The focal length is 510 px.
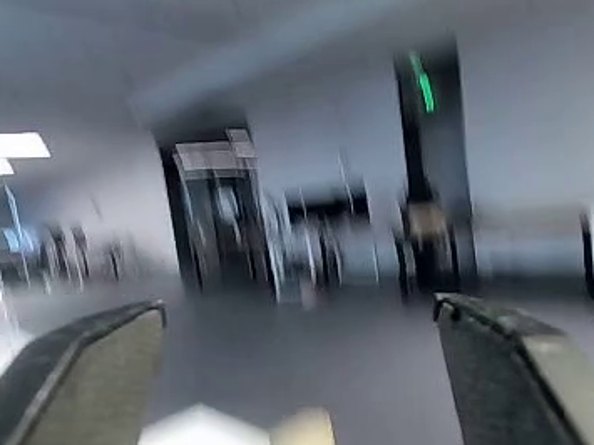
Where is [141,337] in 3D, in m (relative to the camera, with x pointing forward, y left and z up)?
(0.091, 0.028, -0.021)

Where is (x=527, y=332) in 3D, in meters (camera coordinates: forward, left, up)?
(0.072, -0.034, -0.016)

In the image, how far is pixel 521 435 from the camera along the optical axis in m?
0.06

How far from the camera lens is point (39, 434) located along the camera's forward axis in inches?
2.45

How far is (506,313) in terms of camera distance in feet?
0.26

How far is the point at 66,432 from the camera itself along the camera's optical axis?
6.7 cm

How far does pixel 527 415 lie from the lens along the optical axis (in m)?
0.06

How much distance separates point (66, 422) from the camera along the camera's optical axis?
0.219 feet

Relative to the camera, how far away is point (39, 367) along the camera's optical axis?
0.232 feet

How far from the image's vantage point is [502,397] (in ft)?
0.23

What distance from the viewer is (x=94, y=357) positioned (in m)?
0.07
